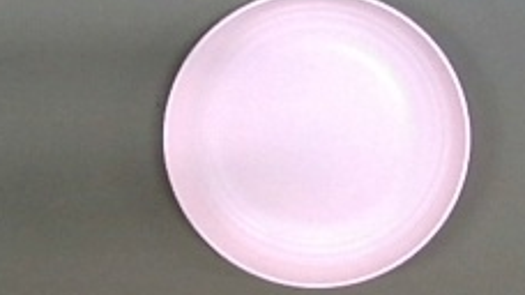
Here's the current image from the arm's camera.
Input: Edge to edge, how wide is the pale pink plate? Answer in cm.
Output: 19.5 cm
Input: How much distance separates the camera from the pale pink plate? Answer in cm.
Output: 58.7 cm
